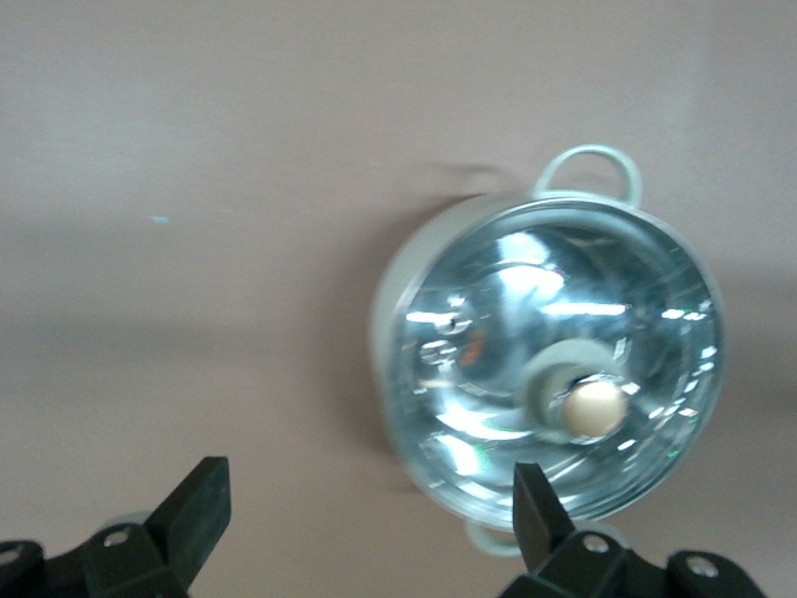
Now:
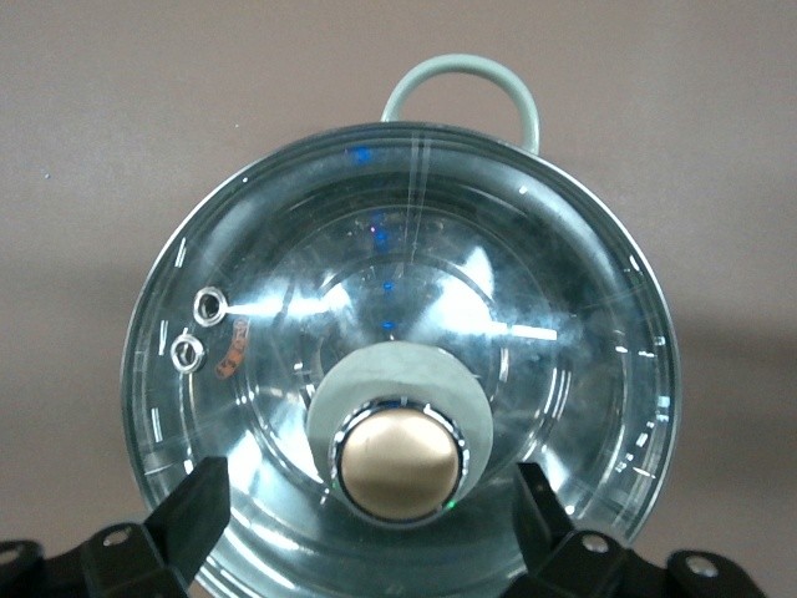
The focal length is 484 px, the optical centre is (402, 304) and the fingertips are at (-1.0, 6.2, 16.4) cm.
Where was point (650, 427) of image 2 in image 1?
[696, 376]
